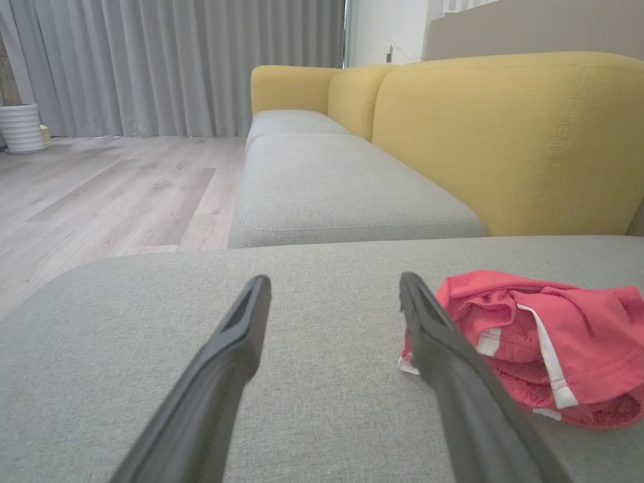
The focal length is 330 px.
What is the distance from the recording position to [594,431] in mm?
222

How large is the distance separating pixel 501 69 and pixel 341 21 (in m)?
3.210

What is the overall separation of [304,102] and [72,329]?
276.2cm

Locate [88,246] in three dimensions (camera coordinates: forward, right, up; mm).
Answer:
(1277, -902, -20)

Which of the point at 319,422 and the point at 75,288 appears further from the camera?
the point at 75,288

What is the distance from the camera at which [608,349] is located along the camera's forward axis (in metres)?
0.196

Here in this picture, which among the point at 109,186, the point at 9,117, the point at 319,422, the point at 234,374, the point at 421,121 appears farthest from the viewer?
the point at 9,117

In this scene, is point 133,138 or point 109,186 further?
point 133,138

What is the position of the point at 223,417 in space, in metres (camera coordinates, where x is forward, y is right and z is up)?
(0.066, -0.020, -0.036)

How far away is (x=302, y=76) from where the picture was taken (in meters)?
2.709

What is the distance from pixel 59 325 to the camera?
33.4 cm

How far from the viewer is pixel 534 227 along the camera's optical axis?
68.6 cm

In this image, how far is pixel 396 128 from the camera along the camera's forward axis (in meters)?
1.339

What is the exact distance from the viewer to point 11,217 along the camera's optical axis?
152.6cm

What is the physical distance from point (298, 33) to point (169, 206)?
262.9 cm

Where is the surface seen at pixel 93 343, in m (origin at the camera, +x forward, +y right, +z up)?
(0.305, -0.215, -0.096)

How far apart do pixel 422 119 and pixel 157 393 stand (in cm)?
111.7

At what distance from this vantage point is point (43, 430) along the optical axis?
0.225 meters

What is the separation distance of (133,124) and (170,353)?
390.8cm

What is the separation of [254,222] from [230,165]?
2.001 metres

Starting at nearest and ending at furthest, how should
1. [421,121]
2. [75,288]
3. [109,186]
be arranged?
[75,288]
[421,121]
[109,186]

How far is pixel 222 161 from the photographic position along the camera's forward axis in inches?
103.53

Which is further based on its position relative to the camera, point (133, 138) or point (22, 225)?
point (133, 138)
